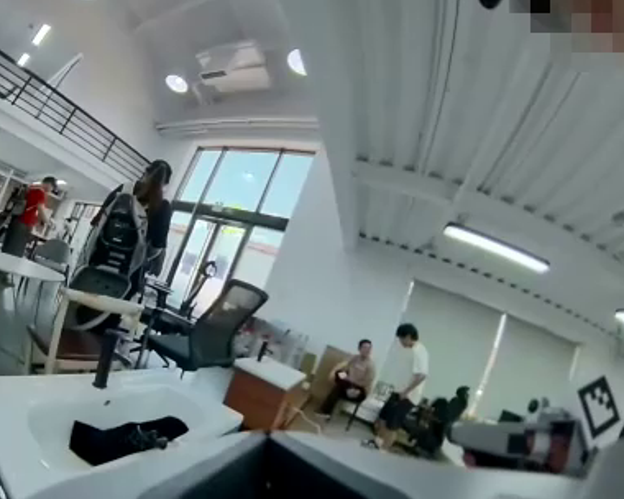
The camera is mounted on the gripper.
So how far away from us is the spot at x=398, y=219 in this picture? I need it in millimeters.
~3563 millimeters
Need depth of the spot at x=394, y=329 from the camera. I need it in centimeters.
~396.0 centimeters
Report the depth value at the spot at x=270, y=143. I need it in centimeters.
~571.5 centimeters
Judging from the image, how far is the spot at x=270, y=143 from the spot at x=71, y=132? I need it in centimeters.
~435.0 centimeters
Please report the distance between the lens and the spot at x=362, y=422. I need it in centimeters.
~339.5 centimeters
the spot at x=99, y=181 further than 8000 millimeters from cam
nope
